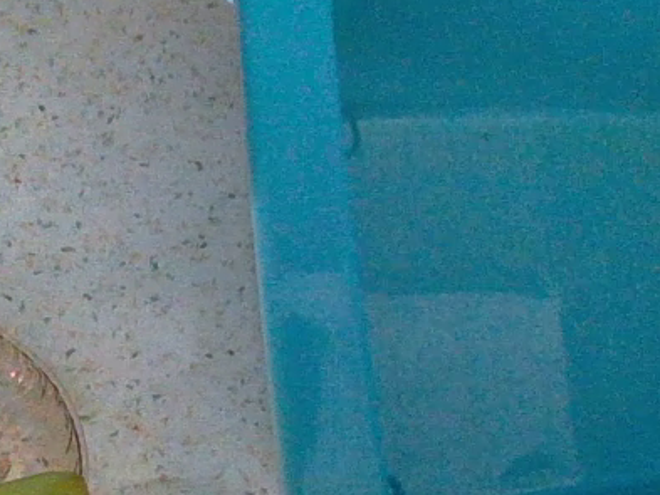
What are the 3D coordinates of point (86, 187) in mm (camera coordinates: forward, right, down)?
(269, -97, -24)

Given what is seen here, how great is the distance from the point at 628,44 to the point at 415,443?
0.607 ft

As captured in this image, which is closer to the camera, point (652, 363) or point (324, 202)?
point (324, 202)

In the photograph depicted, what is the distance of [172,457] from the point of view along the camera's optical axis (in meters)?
0.254

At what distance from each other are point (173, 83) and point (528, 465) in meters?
0.225

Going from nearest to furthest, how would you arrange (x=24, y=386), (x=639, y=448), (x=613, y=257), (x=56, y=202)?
(x=24, y=386) < (x=56, y=202) < (x=639, y=448) < (x=613, y=257)

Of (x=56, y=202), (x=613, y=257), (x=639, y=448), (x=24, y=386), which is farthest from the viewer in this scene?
(x=613, y=257)

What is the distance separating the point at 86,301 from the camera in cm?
26.0

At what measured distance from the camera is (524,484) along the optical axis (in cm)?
27.3

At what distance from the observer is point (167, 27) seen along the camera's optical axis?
0.290 meters

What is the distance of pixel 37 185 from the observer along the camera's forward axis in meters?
0.265

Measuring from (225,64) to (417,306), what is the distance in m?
0.135

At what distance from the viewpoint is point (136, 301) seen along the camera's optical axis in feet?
0.866

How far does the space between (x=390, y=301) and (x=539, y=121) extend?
0.388ft

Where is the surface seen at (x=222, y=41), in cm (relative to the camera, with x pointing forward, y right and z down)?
(29.5, -4.7, -9.1)

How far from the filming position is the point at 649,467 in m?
0.287

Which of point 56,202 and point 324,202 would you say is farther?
point 56,202

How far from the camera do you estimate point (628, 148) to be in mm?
325

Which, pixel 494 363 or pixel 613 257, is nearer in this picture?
pixel 494 363

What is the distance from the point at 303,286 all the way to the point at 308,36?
39 millimetres

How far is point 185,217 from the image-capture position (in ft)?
0.902

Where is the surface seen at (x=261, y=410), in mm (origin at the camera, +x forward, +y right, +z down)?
(265, -28, 66)

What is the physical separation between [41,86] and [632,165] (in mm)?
276
